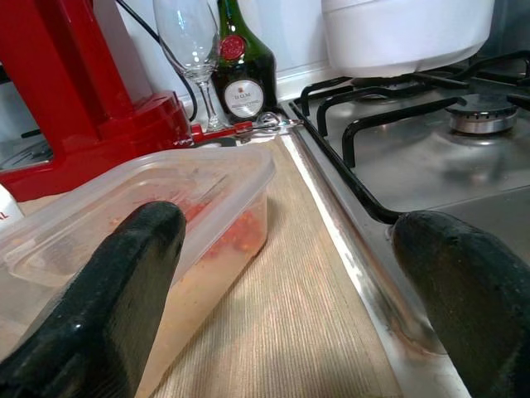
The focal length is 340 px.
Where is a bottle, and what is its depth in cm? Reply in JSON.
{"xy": [243, 79], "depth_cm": 47.3}
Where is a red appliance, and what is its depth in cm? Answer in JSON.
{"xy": [69, 57], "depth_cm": 36.8}
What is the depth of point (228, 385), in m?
0.140
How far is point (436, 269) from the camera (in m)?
0.080
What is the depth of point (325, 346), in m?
0.146
